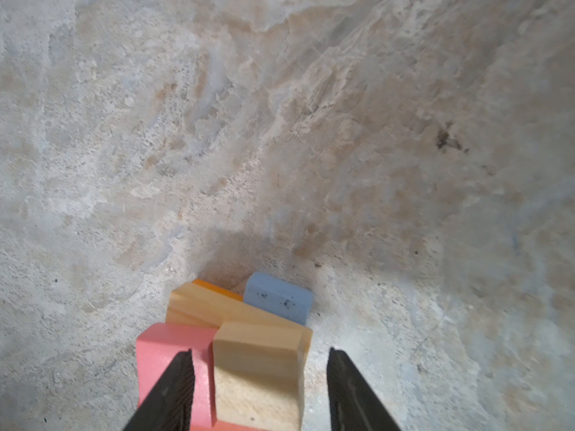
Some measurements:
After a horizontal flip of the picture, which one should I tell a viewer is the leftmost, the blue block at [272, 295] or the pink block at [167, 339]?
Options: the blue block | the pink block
the blue block
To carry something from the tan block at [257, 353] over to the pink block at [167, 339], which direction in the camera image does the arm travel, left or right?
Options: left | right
left
